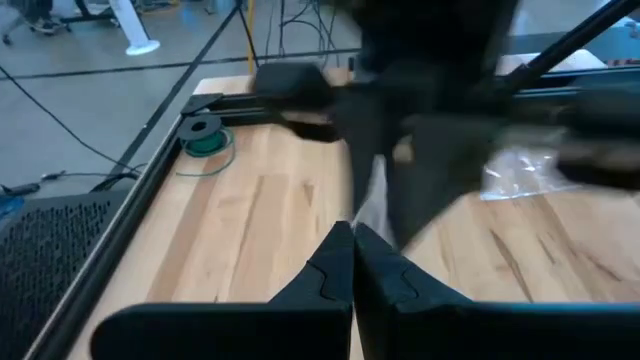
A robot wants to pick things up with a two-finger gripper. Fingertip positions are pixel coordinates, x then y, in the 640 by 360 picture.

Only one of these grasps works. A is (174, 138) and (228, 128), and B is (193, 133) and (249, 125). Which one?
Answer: A

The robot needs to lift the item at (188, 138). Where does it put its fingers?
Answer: [[173, 143], [228, 122]]

